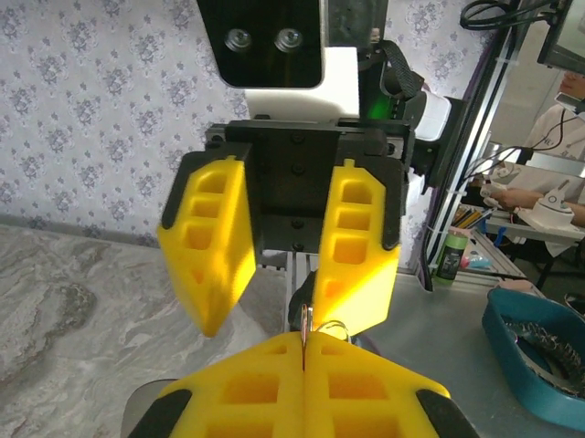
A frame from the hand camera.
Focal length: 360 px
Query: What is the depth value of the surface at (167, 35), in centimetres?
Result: ~61.5 cm
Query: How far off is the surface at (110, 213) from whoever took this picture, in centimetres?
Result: ~75.6 cm
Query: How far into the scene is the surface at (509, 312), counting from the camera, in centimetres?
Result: ~65.9 cm
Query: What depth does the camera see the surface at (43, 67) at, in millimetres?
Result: ~635 mm
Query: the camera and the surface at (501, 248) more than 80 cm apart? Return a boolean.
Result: true
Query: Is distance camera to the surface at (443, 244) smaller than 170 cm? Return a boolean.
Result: true
